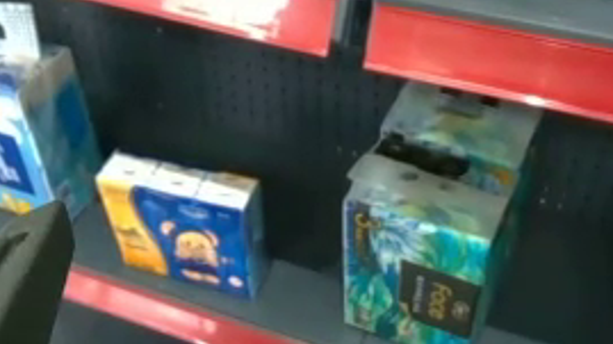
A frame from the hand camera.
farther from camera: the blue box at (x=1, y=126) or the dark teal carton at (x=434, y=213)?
The blue box.
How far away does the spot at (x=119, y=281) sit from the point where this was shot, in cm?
Approx. 78.3 cm.
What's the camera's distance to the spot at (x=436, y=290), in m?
Approx. 0.650 m.
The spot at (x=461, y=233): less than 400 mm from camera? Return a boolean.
False
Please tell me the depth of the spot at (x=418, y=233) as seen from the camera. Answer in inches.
Approx. 24.3 in.
